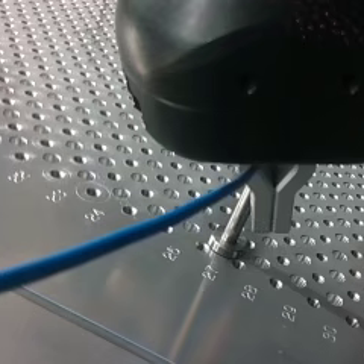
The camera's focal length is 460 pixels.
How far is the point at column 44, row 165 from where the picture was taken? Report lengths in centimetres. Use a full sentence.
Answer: The distance from the camera to the point at column 44, row 165 is 24.1 centimetres.
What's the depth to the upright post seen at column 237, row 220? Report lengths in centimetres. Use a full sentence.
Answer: Looking through the camera, the upright post seen at column 237, row 220 is about 21.8 centimetres away.
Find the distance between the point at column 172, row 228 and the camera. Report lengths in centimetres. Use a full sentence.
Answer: The camera sees the point at column 172, row 228 at a depth of 23.0 centimetres.
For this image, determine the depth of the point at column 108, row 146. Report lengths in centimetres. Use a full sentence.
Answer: The range from the camera to the point at column 108, row 146 is 27.7 centimetres.
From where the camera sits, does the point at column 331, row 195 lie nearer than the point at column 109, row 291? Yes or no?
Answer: No.
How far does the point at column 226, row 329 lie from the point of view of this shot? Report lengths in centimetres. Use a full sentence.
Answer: In camera coordinates, the point at column 226, row 329 has a depth of 18.4 centimetres.
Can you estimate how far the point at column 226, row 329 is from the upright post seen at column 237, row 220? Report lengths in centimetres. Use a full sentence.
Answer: In the real scene, the upright post seen at column 237, row 220 and the point at column 226, row 329 are separated by 5.5 centimetres, point to point.
